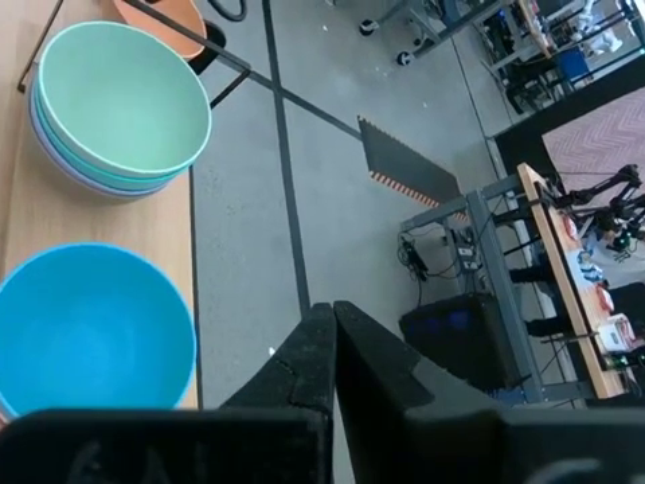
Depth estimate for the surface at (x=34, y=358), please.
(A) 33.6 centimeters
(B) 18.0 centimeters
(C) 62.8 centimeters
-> A
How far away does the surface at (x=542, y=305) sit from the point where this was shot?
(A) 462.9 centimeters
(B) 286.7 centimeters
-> B
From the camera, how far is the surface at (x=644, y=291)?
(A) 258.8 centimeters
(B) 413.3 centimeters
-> A
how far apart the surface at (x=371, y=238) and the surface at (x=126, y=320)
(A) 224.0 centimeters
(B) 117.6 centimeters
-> A
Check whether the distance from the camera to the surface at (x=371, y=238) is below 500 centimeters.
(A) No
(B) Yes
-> B
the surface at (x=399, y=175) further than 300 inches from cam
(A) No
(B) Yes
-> A
